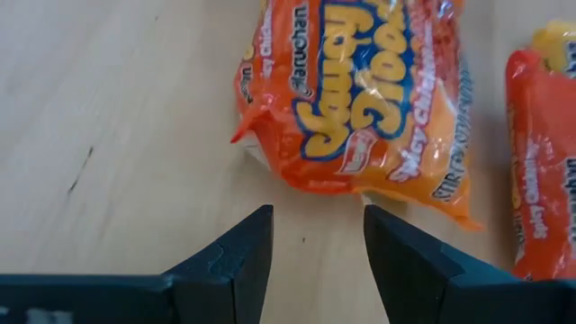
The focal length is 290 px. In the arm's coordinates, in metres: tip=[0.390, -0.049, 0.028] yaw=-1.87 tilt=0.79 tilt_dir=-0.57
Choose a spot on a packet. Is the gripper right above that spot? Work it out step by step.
Packet: at (361, 99)
Where the gripper would land: (295, 230)
Error right in the image: about 0.015 m
Error up in the image: about 0.044 m
Image right, in the arm's axes = (cos(yaw), sin(yaw)) = (cos(-1.87), sin(-1.87)) = (-0.295, -0.956)
Image up, in the arm's axes = (-sin(yaw), cos(yaw)) = (0.956, -0.295)
Move = error right * image right + error up * image up = 0.015 * (-0.295, -0.956) + 0.044 * (0.956, -0.295) = (0.038, -0.027) m
Target = tip + move = (0.390, -0.049) + (0.038, -0.027) = (0.428, -0.076) m
Length of the move = sqrt(0.038^2 + (-0.027)^2) = 0.047 m
Lined up (within 0.02 m)? 0.047 >= 0.02, so no
